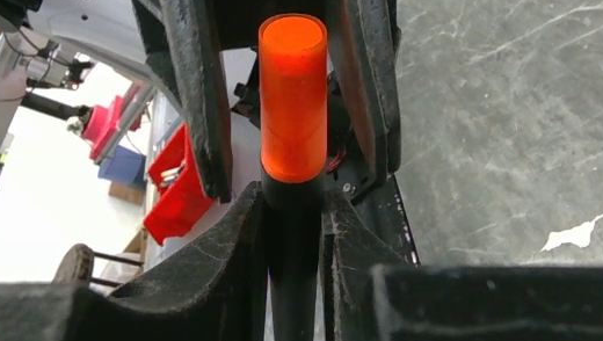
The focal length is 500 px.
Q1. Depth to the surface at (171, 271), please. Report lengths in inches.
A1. Estimated at 3.4 in.

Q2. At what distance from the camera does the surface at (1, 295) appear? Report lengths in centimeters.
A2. Its depth is about 3.6 cm.

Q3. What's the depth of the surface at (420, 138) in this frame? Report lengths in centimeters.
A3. It's about 48.9 cm away.

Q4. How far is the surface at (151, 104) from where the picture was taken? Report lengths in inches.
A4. Maybe 55.9 in.

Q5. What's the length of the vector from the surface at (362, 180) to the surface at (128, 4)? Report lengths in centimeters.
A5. Straight line: 28.1 cm.

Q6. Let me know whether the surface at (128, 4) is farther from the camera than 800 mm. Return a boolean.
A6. false

